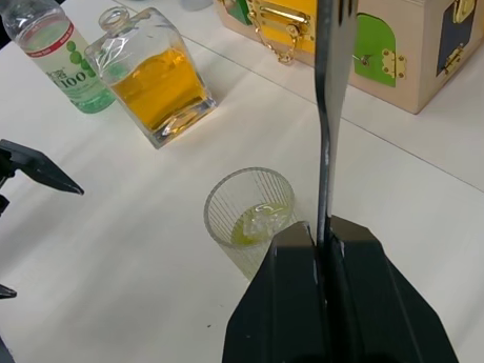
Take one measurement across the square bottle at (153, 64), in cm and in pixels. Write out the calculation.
True size ~ 8.6 cm
Edges: (114, 94), (184, 42)
Size in pixels = sqrt((184 - 114)**2 + (94 - 42)**2) = 87 px
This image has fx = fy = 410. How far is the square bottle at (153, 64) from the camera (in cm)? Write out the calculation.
Depth = focal length * true size / size in pixels = 410 * 8.6 / 87 = 40.5 cm
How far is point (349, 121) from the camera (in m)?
0.43
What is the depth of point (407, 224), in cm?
36.0
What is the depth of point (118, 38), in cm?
39.4
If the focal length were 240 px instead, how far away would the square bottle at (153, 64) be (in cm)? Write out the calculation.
Depth = focal length * true size / size in pixels = 240 * 8.6 / 87 = 23.7 cm
